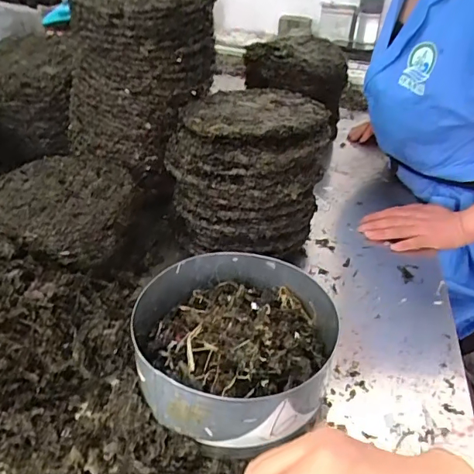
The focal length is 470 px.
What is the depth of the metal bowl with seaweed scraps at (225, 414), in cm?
49.3
